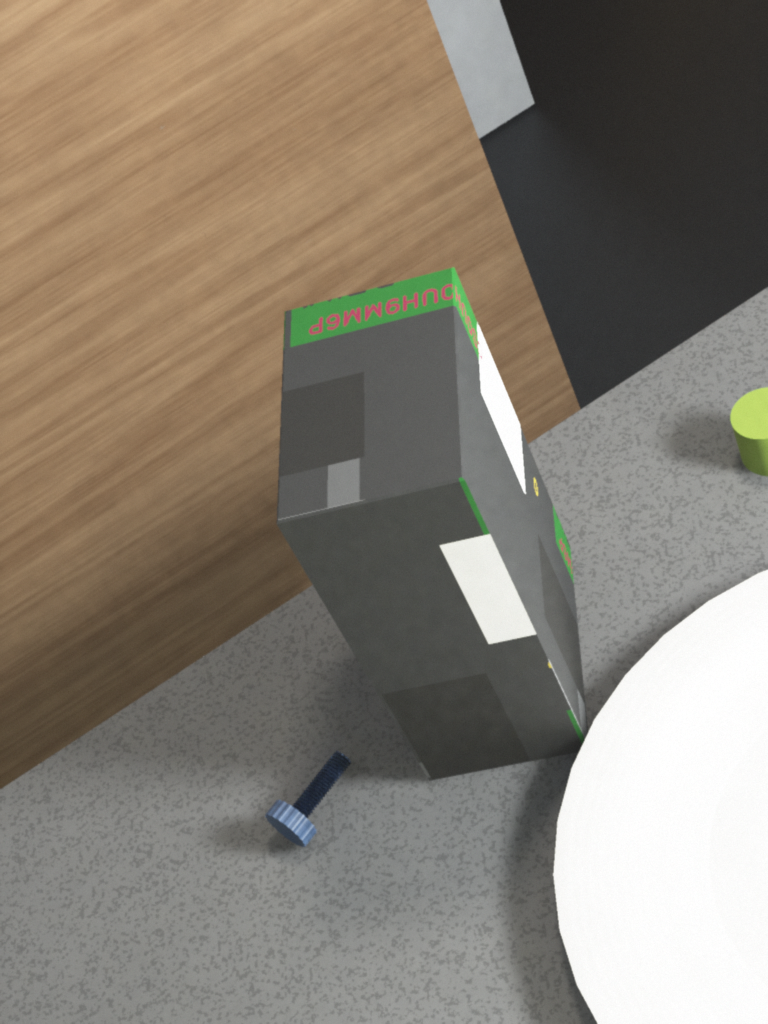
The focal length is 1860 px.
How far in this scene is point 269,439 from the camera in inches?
47.37

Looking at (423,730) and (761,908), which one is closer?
(761,908)

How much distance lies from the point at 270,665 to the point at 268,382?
43.7cm

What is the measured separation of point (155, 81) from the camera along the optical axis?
1.016 meters

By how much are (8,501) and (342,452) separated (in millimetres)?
581

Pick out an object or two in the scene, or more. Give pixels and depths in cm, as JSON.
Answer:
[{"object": "box", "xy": [429, 526], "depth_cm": 58.9}]

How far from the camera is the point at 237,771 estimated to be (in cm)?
73.4

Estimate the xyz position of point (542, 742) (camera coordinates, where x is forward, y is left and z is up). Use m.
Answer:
(0.682, -0.058, -0.084)

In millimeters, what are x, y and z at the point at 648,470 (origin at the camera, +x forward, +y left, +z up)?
(762, -108, 17)

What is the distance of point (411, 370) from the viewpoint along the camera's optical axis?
24.02 inches

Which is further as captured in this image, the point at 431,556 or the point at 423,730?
the point at 423,730

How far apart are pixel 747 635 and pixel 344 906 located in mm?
178

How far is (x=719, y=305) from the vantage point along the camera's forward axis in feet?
5.780

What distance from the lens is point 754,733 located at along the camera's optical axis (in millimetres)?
663

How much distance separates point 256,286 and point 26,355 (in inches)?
5.74

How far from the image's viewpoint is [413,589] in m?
0.613

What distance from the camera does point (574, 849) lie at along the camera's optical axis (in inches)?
25.46
